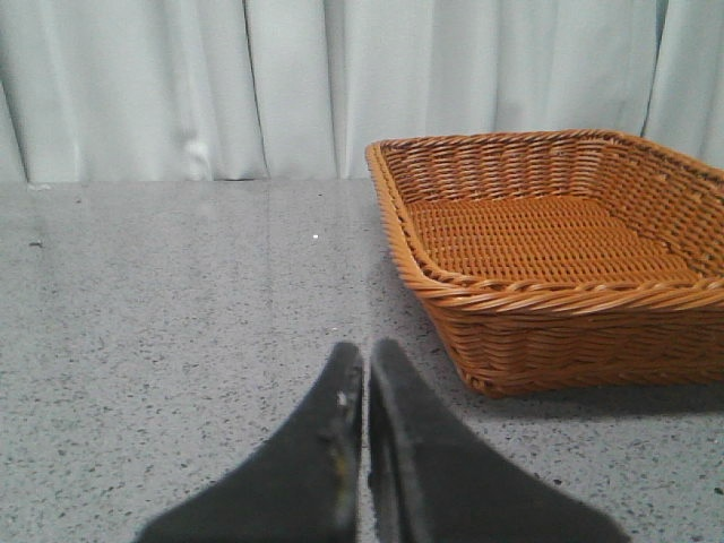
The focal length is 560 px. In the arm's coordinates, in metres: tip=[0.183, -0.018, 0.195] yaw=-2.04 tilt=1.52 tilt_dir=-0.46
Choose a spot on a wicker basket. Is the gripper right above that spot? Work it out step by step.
Wicker basket: pixel (543, 294)
Spot straight below the gripper: below the image
Error right in the image ≈ 0.071 m
Error up in the image ≈ 0.095 m
Image right, in the arm's axes = (cos(yaw), sin(yaw)) = (cos(-2.04), sin(-2.04)) = (-0.452, -0.892)
Image up, in the arm's axes = (-sin(yaw), cos(yaw)) = (0.892, -0.452)
Move = error right × image right + error up × image up = 0.071 × (-0.452, -0.892) + 0.095 × (0.892, -0.452) = (0.053, -0.106) m
Goal = tip + move = (0.183, -0.018) + (0.053, -0.106) = (0.236, -0.124) m
Distance to move = √(0.053² + (-0.106)²) = 0.119 m
Lined up (within 0.02 m)? 0.119 ≥ 0.02, so no
